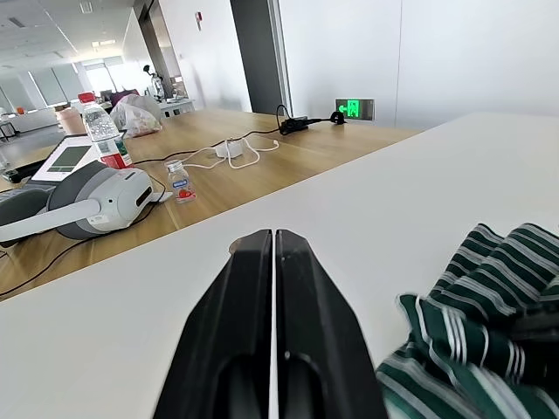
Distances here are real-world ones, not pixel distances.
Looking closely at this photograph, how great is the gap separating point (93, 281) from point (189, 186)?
254mm

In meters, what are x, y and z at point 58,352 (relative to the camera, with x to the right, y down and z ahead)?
(-0.229, 0.131, 0.270)

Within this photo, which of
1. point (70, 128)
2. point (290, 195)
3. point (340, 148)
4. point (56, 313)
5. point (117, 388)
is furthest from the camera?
point (70, 128)

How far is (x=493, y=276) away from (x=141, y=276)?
0.394m

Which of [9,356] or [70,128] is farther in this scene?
[70,128]

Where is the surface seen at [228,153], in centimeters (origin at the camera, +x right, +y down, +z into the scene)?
(-15.3, -20.7, 76.0)

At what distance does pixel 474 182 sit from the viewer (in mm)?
426

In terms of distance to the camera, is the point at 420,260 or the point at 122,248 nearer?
the point at 420,260

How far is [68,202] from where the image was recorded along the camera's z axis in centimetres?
41.1

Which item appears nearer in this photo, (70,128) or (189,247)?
(189,247)

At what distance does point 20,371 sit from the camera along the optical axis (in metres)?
0.256

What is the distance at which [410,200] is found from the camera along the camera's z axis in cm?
41.0

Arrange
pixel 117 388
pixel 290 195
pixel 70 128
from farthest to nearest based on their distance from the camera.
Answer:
1. pixel 70 128
2. pixel 290 195
3. pixel 117 388

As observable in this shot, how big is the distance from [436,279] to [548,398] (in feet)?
0.386

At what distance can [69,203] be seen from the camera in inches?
16.17

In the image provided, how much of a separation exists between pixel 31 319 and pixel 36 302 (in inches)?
1.39

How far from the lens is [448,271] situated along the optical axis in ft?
0.847

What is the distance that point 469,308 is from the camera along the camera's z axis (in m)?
0.216

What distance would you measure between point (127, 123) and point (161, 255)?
119.4 centimetres

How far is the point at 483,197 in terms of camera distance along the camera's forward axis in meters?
0.386

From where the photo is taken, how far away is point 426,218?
1.194 feet

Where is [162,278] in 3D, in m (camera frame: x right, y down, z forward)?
(-0.157, 0.070, 0.347)

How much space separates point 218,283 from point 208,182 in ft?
1.973
